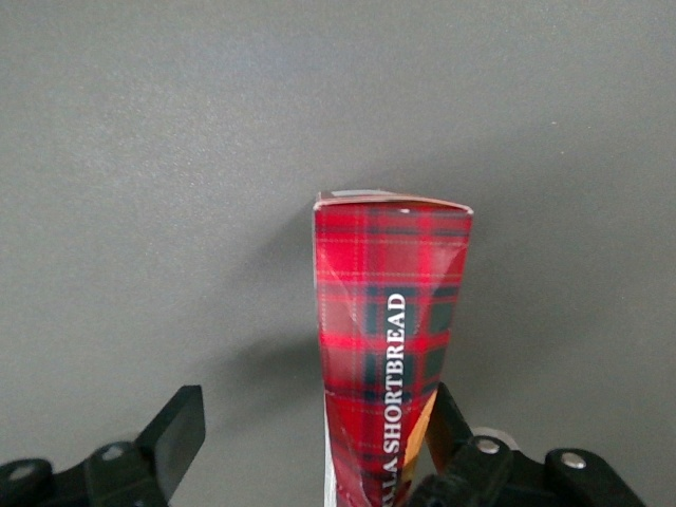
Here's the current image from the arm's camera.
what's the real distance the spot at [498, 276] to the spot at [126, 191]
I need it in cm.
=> Roughly 18.7 cm.
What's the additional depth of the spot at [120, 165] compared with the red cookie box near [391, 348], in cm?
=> Roughly 7.9 cm.
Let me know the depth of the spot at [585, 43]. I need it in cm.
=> Roughly 19.8 cm.
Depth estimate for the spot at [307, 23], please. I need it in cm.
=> Roughly 18.4 cm.
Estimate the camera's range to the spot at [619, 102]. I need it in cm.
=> Roughly 20.4 cm.
